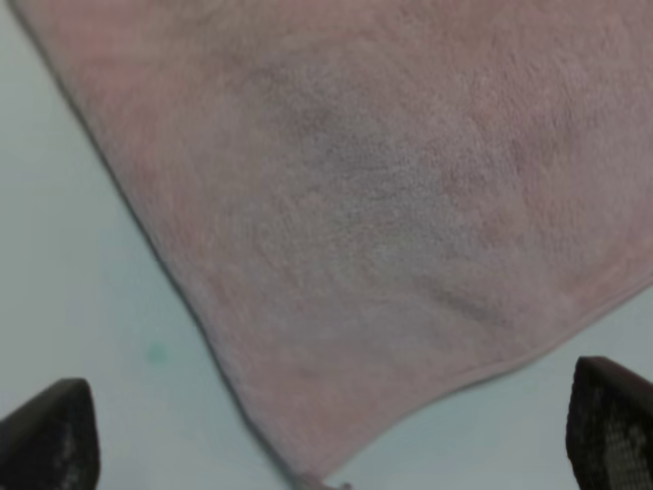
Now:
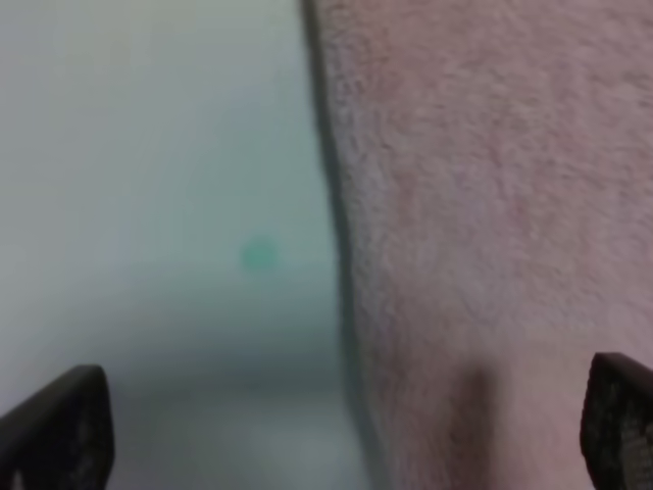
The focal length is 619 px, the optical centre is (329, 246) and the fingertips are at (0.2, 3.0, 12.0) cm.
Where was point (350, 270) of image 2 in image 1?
[209, 341]
